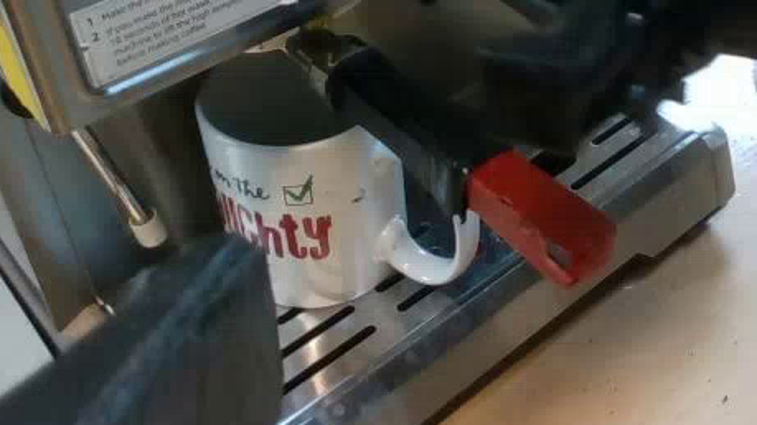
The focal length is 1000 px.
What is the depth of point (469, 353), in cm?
43.9
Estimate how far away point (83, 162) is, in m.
0.413
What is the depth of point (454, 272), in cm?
44.2
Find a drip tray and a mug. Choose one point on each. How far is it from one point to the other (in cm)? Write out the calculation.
Drip tray: pixel (376, 364), depth ≈ 41.8 cm
Mug: pixel (307, 185), depth ≈ 39.7 cm
Gap across the image ≈ 8.1 cm
Depth gap = 41.8 − 39.7 = 2.1 cm
Distance = √(gap across the image² + depth gap²) = √(8.1² + 2.1²) = 8.4 cm
